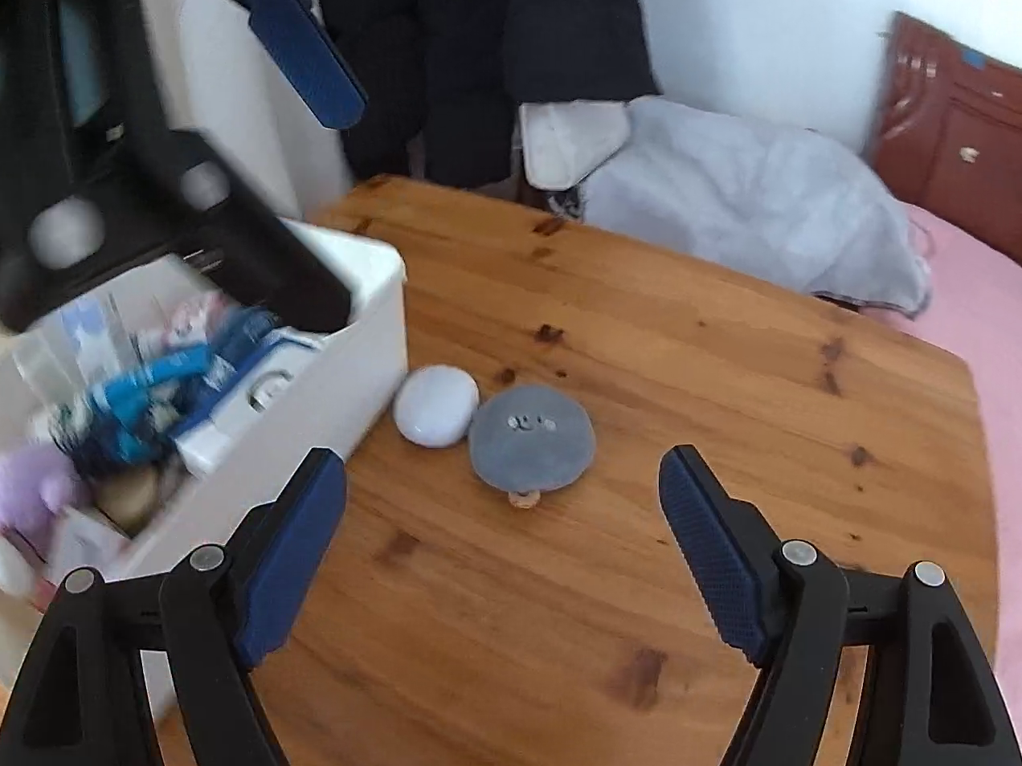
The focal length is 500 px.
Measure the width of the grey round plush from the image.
0.066 meters
